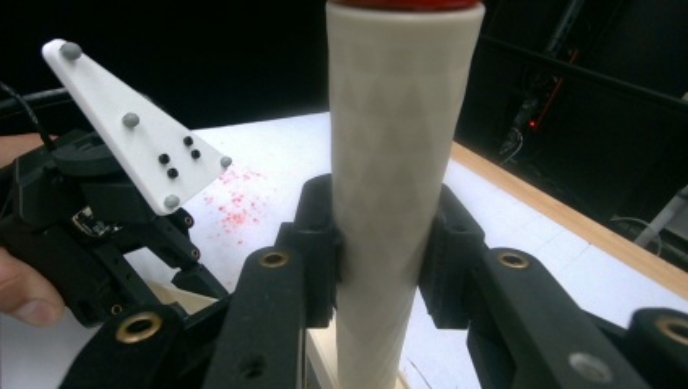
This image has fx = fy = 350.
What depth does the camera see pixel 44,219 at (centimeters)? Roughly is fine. Depth: 15 centimeters.
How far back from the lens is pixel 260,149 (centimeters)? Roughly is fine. Approximately 44 centimeters.
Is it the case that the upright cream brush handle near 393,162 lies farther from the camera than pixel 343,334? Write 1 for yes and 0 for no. 0
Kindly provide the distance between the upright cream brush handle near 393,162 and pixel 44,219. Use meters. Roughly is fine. Looks like 0.16 meters.
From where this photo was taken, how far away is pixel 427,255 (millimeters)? Somewhere near 85 millimeters.
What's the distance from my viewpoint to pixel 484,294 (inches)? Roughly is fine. Pixel 484,294 sits about 3 inches away.
